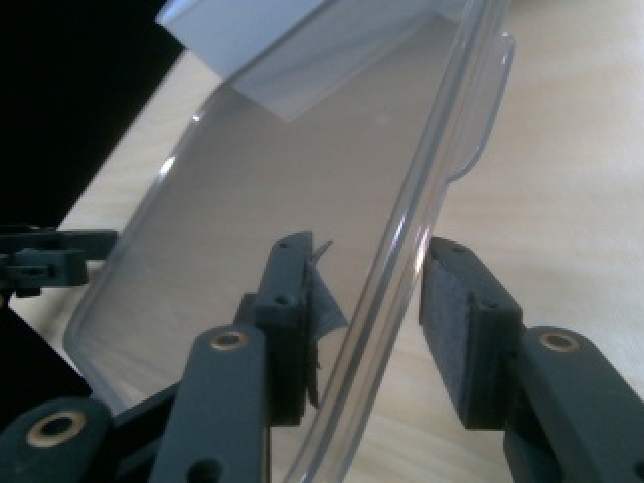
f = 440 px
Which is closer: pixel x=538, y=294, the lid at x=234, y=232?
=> pixel x=538, y=294
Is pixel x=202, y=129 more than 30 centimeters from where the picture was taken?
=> Yep.
